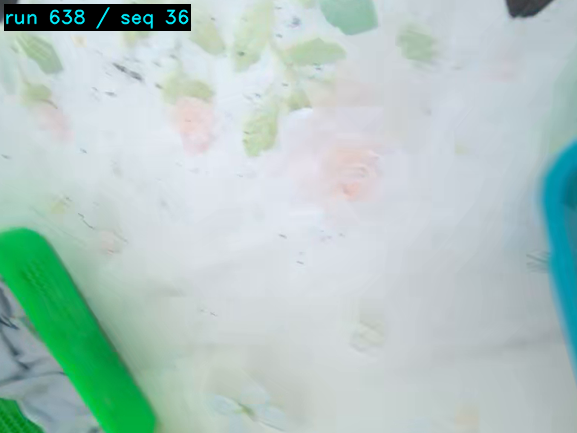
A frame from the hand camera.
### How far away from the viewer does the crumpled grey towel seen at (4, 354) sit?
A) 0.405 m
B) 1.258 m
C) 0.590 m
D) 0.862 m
C) 0.590 m

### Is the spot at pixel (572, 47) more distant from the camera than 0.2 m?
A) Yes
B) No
A) Yes

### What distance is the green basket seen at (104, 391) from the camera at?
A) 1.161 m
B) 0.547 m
B) 0.547 m

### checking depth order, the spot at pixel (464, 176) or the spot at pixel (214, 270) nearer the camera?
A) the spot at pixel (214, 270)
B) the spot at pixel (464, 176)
B) the spot at pixel (464, 176)

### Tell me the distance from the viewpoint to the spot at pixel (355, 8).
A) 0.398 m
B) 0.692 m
A) 0.398 m

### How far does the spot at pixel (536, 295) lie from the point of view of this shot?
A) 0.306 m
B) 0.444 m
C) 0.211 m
B) 0.444 m

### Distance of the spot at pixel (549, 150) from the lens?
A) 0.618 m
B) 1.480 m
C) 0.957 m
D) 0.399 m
D) 0.399 m

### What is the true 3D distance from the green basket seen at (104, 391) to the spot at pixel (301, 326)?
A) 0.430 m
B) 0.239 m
B) 0.239 m

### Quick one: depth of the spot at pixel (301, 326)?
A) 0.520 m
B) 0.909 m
A) 0.520 m

